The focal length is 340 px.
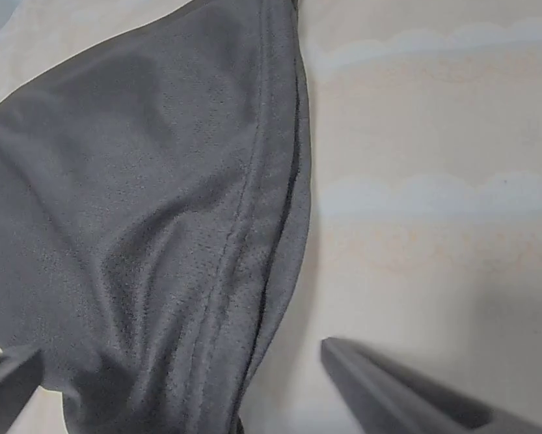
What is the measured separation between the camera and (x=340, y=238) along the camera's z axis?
0.395 feet

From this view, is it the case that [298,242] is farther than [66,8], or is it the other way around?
[66,8]

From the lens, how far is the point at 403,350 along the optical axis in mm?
100

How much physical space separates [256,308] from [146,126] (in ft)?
0.32

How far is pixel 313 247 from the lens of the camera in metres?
0.12

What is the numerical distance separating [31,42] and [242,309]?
0.49 m

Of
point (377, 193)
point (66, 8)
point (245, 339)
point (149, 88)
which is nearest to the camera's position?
point (245, 339)

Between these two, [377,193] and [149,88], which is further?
[149,88]

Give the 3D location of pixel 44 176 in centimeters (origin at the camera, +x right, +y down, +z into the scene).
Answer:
(-12.3, -2.0, 15.6)

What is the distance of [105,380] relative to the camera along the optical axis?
4.22 inches

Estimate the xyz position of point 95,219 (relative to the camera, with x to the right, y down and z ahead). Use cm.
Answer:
(-7.5, 0.2, 13.2)

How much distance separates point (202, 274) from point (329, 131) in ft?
0.25

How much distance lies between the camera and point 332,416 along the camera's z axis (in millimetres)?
97

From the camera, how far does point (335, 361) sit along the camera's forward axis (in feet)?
0.32

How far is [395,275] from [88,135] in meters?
0.16

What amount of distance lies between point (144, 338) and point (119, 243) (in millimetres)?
37

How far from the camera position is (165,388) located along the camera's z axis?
4.04 inches

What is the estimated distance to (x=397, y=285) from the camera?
0.11 m

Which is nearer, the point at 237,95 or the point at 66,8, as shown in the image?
the point at 237,95

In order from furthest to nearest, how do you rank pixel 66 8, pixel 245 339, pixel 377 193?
pixel 66 8, pixel 377 193, pixel 245 339

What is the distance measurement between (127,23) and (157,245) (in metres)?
0.24

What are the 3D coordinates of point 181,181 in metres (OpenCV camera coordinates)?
(-0.034, -0.014, 0.127)

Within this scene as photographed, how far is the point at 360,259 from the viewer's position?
115mm
